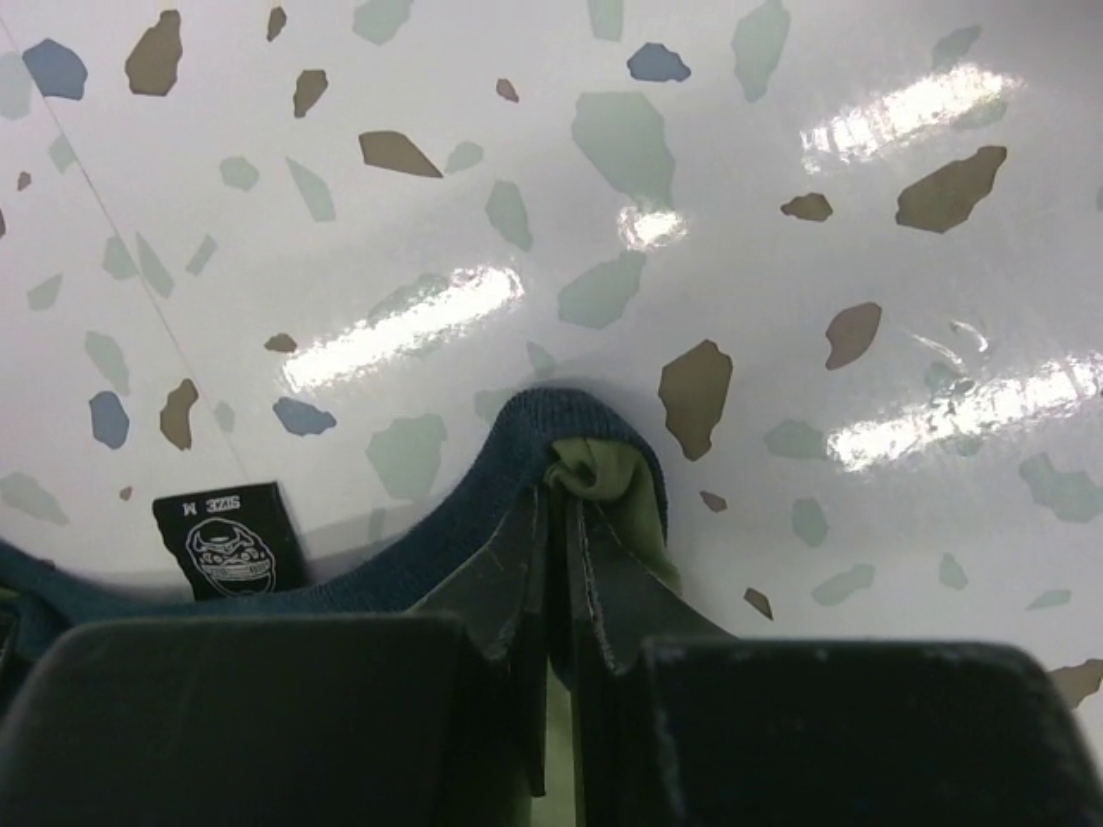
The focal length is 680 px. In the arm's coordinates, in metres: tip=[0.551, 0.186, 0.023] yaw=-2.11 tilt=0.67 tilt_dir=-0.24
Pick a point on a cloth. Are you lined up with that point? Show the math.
Cloth: at (535, 443)
Going straight down, the gripper lands at: (563, 499)
Gap right in the picture ≈ -0.004 m
Gap up in the picture ≈ 0.016 m
Picture right, in the arm's axes = (cos(yaw), sin(yaw)) = (cos(-2.11), sin(-2.11)) = (-0.513, -0.858)
Picture up, in the arm's axes = (-sin(yaw), cos(yaw)) = (0.858, -0.513)
Move = gap right × picture right + gap up × picture up = -0.004 × (-0.513, -0.858) + 0.016 × (0.858, -0.513) = (0.016, -0.005) m
Target = tip + move = (0.551, 0.186) + (0.016, -0.005) = (0.567, 0.181) m
Distance to move = √(0.016² + (-0.005)²) = 0.017 m
Lined up (within 0.02 m)? 0.017 < 0.02, so yes
